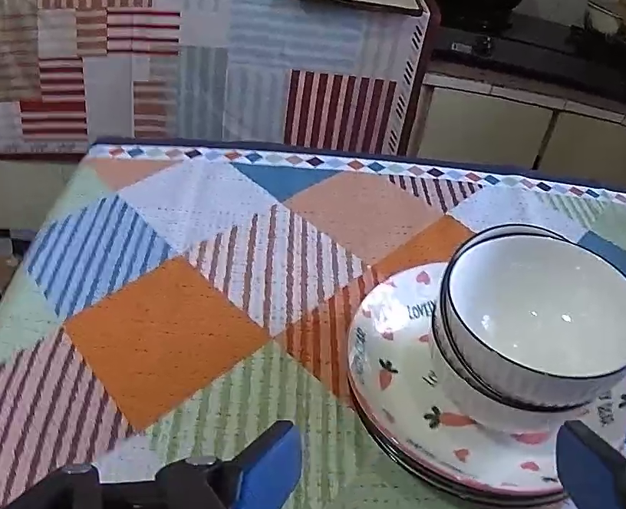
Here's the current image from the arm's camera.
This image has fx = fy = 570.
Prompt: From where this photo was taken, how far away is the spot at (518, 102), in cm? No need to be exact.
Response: 130

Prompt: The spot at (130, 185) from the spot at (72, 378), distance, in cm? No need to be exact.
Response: 24

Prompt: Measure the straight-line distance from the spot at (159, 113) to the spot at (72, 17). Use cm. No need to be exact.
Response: 33

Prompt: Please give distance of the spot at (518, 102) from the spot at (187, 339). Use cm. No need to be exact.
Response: 114

